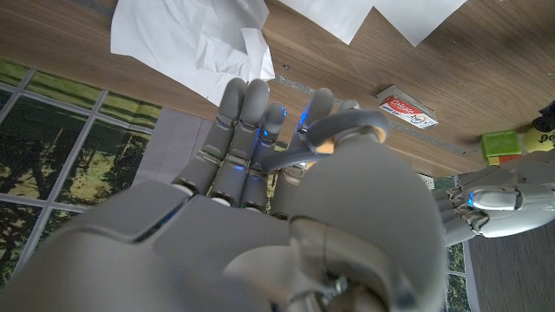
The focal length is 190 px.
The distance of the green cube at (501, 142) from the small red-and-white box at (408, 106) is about 12.1 inches.
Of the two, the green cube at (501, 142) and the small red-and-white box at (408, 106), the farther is the green cube.
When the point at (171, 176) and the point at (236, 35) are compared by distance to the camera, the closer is the point at (236, 35).
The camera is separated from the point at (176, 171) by 19.9 inches.
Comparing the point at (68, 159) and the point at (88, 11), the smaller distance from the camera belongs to the point at (88, 11).
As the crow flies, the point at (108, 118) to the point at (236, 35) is 15.8 inches.
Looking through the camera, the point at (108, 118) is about 18.6 inches away.
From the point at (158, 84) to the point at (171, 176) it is 8.1 inches.
